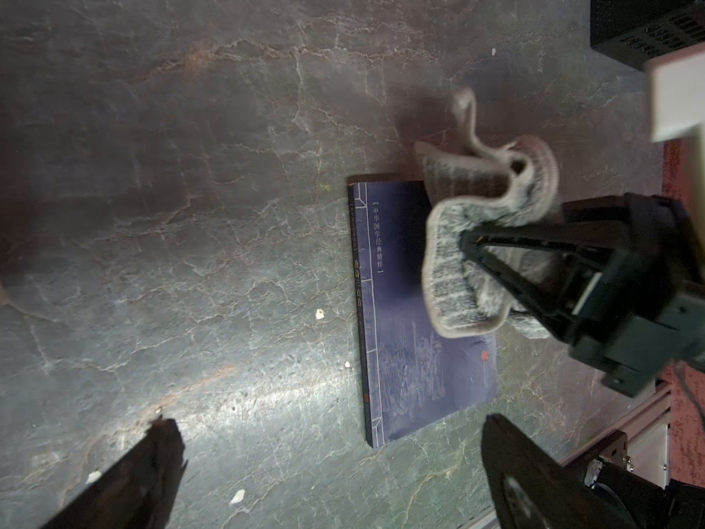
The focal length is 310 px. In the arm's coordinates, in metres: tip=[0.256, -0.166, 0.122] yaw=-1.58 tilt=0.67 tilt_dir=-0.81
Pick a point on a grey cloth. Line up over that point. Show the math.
Grey cloth: at (450, 277)
Spot straight below the gripper: (242, 339)
Offset right in the picture: about 0.125 m
Offset up in the picture: about 0.034 m
Picture right, in the arm's axes = (cos(yaw), sin(yaw)) = (cos(-1.58), sin(-1.58)) = (-0.009, -1.000)
Picture up, in the arm's axes = (-sin(yaw), cos(yaw)) = (1.000, -0.009)
Move = offset right * picture right + offset up * picture up = 0.125 * (-0.009, -1.000) + 0.034 * (1.000, -0.009) = (0.033, -0.125) m
Target = tip + move = (0.256, -0.166) + (0.033, -0.125) = (0.289, -0.291) m
Length of the move = sqrt(0.033^2 + (-0.125)^2) = 0.129 m
Already lined up (within 0.02 m)? 0.129 >= 0.02, so no
